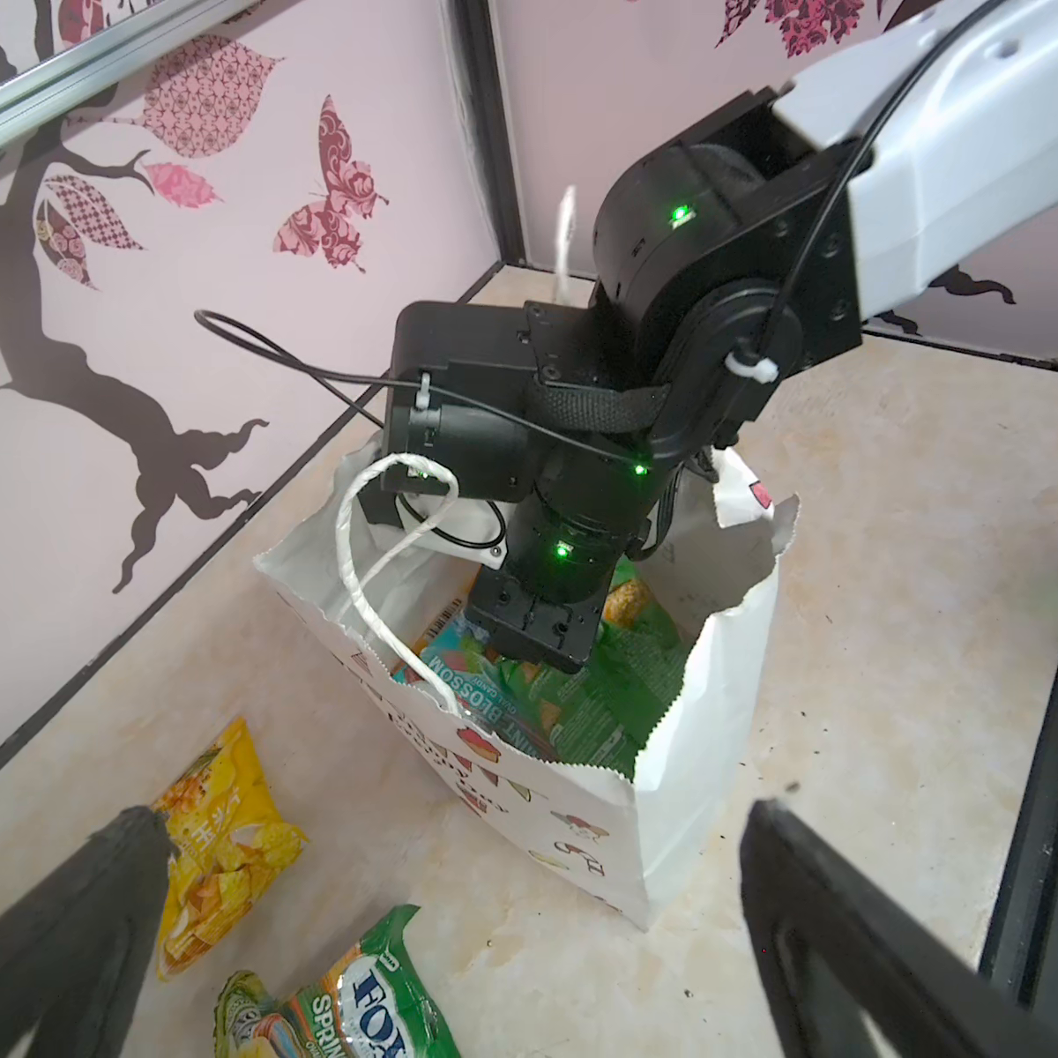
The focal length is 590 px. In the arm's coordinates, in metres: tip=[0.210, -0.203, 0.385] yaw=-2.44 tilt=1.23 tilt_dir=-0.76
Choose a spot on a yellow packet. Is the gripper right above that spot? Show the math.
Yellow packet: at (234, 839)
Spot straight below the gripper: (610, 1023)
Gap right in the picture ≈ -0.259 m
Gap up in the picture ≈ 0.105 m
Picture right, in the arm's axes = (cos(yaw), sin(yaw)) = (cos(-2.44), sin(-2.44)) = (-0.764, -0.645)
Picture up, in the arm's axes = (-sin(yaw), cos(yaw)) = (0.645, -0.764)
Move = gap right × picture right + gap up × picture up = -0.259 × (-0.764, -0.645) + 0.105 × (0.645, -0.764) = (0.266, 0.087) m
Target = tip + move = (0.210, -0.203) + (0.266, 0.087) = (0.476, -0.116) m
Distance to move = √(0.266² + 0.087²) = 0.280 m
Lined up (within 0.02 m)? 0.280 ≥ 0.02, so no
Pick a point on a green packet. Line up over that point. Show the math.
Green packet: at (368, 1011)
Spot straight below the gripper: (610, 1023)
Gap right in the picture ≈ -0.137 m
Gap up in the picture ≈ 0.006 m
Picture right, in the arm's axes = (cos(yaw), sin(yaw)) = (cos(-2.44), sin(-2.44)) = (-0.764, -0.645)
Picture up, in the arm's axes = (-sin(yaw), cos(yaw)) = (0.645, -0.764)
Move = gap right × picture right + gap up × picture up = -0.137 × (-0.764, -0.645) + 0.006 × (0.645, -0.764) = (0.109, 0.084) m
Target = tip + move = (0.210, -0.203) + (0.109, 0.084) = (0.319, -0.119) m
Distance to move = √(0.109² + 0.084²) = 0.138 m
Lined up before moving (within 0.02 m)? 0.138 ≥ 0.02, so no
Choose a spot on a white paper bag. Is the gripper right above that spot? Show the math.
White paper bag: at (727, 516)
Spot straight below the gripper: (610, 1023)
Gap right in the picture ≈ 0.098 m
Gap up in the picture ≈ 0.147 m
Picture right, in the arm's axes = (cos(yaw), sin(yaw)) = (cos(-2.44), sin(-2.44)) = (-0.764, -0.645)
Picture up, in the arm's axes = (-sin(yaw), cos(yaw)) = (0.645, -0.764)
Move = gap right × picture right + gap up × picture up = 0.098 × (-0.764, -0.645) + 0.147 × (0.645, -0.764) = (0.020, -0.176) m
Target = tip + move = (0.210, -0.203) + (0.020, -0.176) = (0.230, -0.379) m
Distance to move = √(0.020² + (-0.176)²) = 0.177 m
Lined up (within 0.02 m)? 0.177 ≥ 0.02, so no
